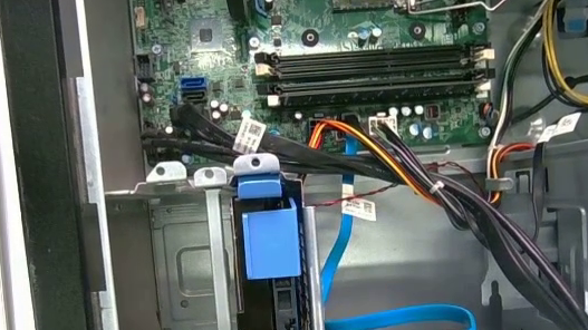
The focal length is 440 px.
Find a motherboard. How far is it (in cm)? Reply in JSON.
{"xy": [288, 41], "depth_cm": 30.7}
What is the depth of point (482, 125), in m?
0.315
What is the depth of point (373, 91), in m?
0.295
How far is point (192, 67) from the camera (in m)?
0.305
